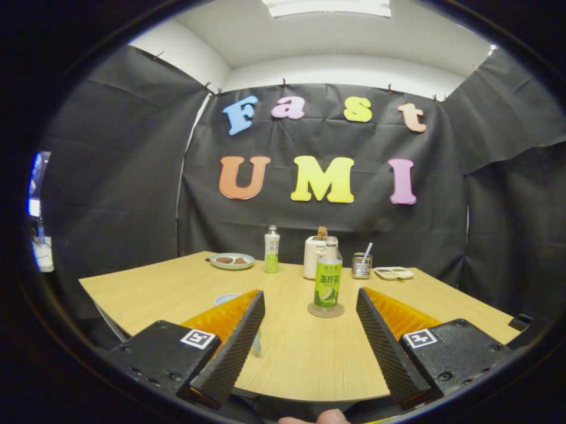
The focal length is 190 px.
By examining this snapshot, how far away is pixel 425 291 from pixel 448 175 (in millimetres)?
819

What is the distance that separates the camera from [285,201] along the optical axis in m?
1.010

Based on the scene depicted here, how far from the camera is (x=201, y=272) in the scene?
2.156 feet

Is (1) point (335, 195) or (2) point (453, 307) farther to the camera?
(1) point (335, 195)

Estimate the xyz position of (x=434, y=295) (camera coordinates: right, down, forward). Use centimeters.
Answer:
(45.7, 30.4, 39.0)

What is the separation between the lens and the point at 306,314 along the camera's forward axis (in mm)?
400

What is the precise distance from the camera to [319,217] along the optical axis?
3.160 feet

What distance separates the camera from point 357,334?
0.947 feet

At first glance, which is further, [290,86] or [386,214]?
[290,86]

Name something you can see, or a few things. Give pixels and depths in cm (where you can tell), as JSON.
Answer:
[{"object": "white plastered wall", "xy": [343, 70]}, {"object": "bright rectangular ceiling light panel", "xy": [326, 7]}, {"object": "pale grain", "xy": [166, 288], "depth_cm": 45.4}]

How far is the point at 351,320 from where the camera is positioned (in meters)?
0.354

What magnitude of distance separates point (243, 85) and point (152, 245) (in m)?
1.500

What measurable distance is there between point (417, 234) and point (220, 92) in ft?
5.996

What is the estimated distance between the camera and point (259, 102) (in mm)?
1112

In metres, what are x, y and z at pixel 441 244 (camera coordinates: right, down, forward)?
(0.852, 0.202, 0.753)

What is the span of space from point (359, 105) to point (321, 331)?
52.56 inches

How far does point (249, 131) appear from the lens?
43.31 inches

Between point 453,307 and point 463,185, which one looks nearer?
point 453,307
